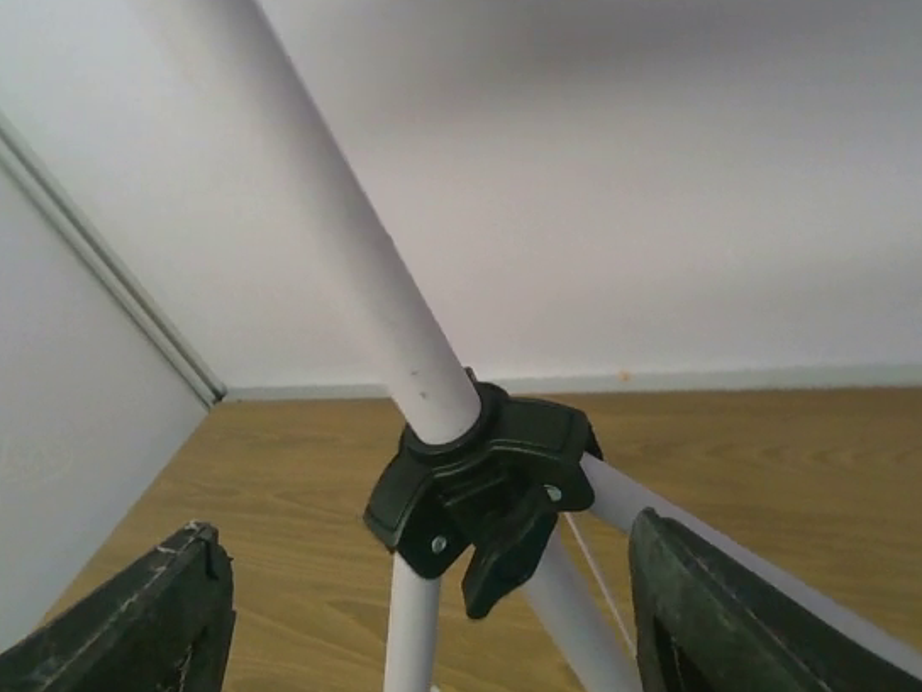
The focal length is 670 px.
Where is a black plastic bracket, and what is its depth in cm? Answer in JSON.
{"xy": [490, 489], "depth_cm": 16.5}
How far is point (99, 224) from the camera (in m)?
0.747
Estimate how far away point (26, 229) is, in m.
0.718
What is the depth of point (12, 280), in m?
0.703
